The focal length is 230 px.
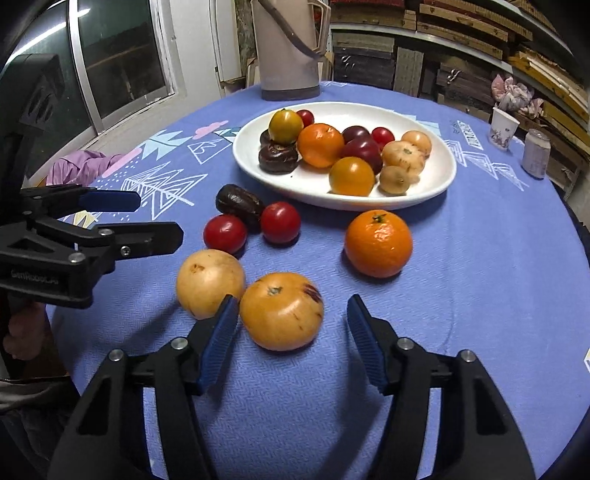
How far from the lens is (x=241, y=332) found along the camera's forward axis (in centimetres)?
13.0

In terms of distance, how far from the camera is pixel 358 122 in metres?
0.303

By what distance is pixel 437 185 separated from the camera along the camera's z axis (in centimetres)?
17.1

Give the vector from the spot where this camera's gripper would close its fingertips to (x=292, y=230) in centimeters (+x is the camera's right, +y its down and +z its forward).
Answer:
(-0.1, -4.5, 3.2)

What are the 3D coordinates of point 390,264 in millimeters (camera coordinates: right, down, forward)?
(59, 13, 125)

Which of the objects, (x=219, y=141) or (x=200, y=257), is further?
(x=219, y=141)

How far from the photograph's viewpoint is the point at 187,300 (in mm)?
117

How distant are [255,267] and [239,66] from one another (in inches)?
70.46

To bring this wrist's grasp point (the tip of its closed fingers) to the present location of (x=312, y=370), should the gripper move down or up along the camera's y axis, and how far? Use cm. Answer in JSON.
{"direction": "down", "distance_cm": 3.4}

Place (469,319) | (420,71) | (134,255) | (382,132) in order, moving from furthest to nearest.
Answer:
(420,71) → (382,132) → (469,319) → (134,255)

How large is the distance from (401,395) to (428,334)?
0.088 meters

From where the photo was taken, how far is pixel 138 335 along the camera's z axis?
12.6 centimetres

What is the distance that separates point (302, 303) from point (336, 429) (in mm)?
74

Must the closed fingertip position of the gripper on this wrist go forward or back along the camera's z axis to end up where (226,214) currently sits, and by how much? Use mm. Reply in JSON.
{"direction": "forward", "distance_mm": 34}

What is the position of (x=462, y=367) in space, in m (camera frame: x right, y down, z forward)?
(0.060, 0.044, 0.053)

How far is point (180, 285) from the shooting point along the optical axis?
12.1 cm

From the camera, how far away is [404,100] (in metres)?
0.470

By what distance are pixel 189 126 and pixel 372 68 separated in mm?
1244

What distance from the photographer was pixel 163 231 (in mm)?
108

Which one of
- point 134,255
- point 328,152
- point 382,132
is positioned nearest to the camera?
point 134,255

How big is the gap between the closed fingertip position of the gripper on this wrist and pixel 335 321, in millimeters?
28

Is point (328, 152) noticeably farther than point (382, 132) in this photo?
No

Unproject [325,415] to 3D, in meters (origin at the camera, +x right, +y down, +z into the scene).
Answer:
(0.018, 0.091, 0.094)

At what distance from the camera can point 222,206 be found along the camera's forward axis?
16.9cm

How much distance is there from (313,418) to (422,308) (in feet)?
0.318

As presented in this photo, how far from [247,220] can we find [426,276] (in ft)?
0.462

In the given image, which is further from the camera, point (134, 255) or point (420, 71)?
point (420, 71)
